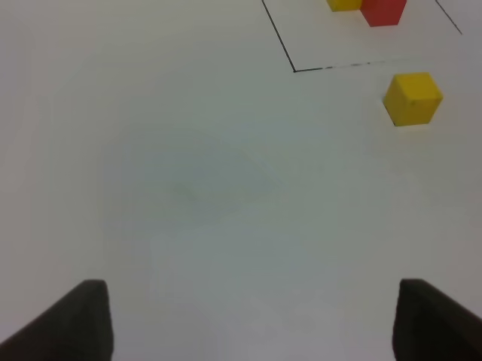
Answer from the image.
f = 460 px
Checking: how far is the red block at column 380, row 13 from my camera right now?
I'd estimate 578 mm.
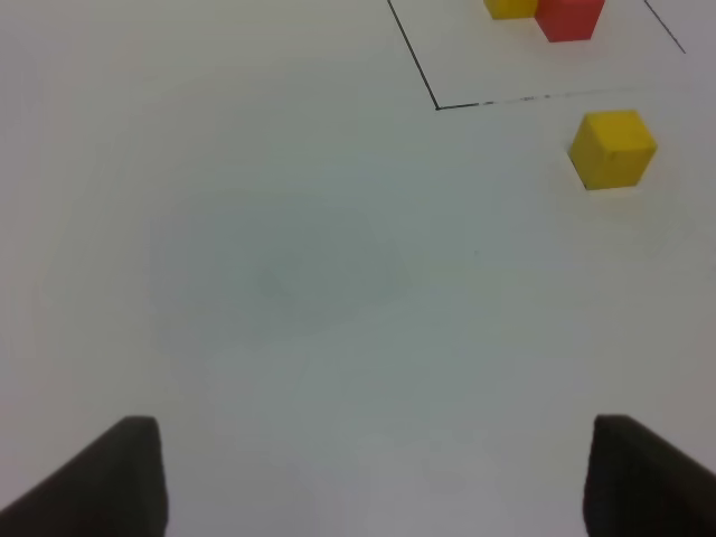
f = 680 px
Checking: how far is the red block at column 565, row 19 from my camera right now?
I'd estimate 577 mm.
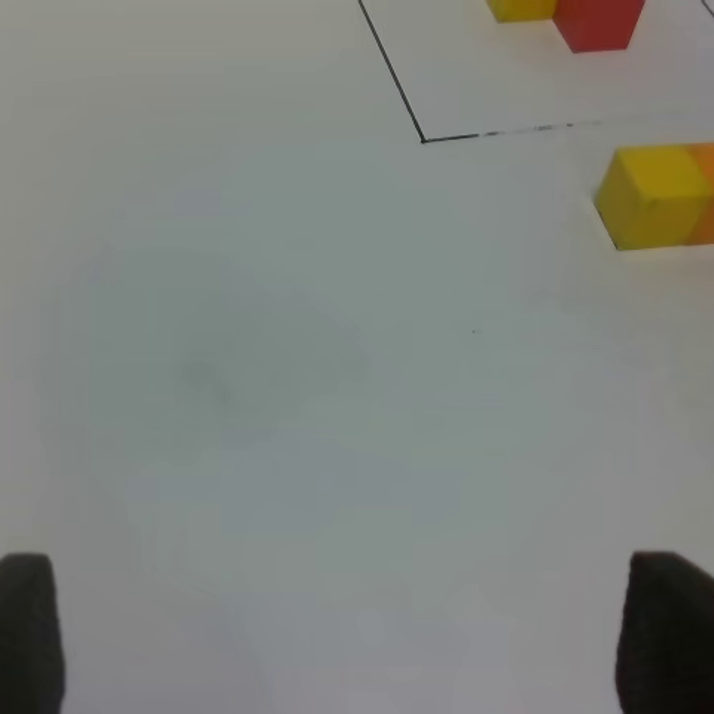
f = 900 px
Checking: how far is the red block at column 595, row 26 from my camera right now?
I'd estimate 578 mm.
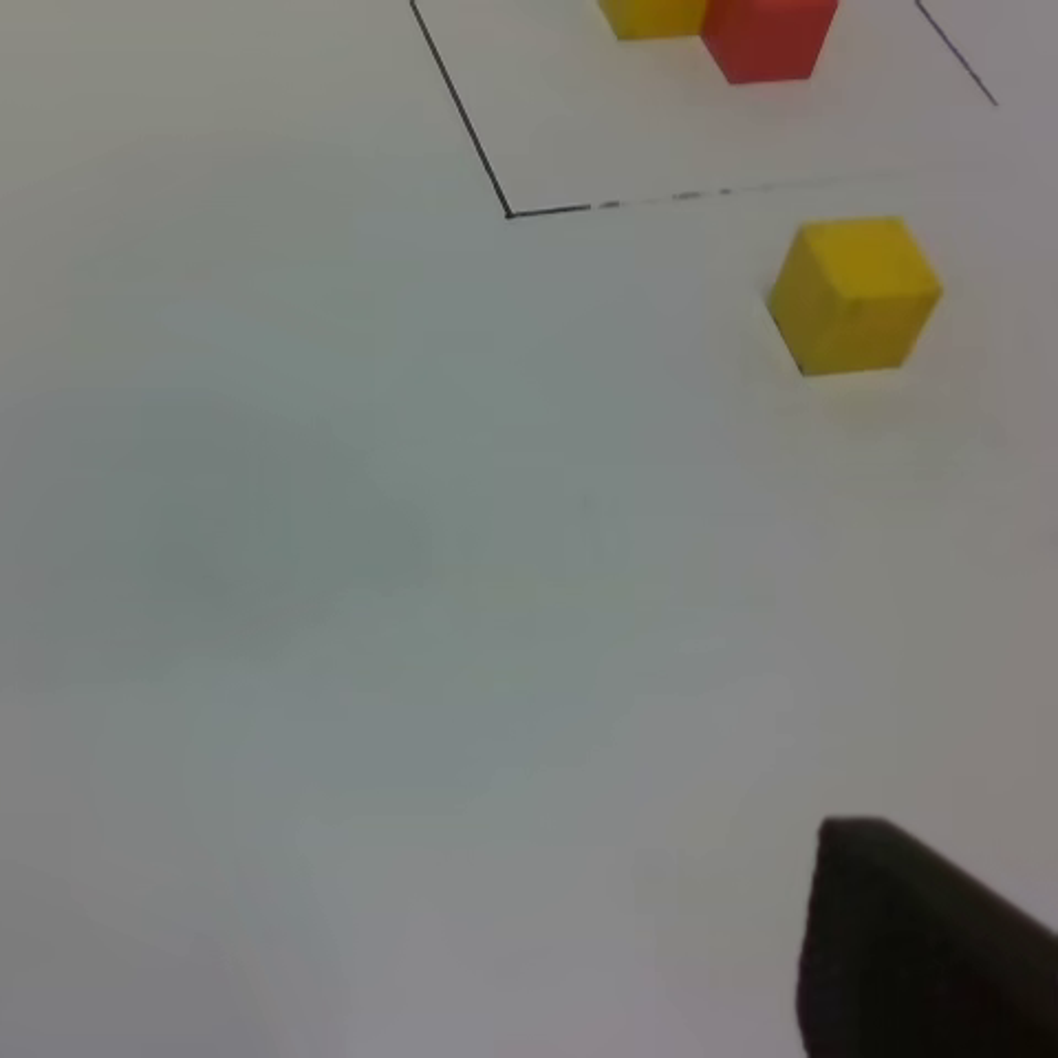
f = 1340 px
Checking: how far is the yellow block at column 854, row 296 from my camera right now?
I'd estimate 459 mm.
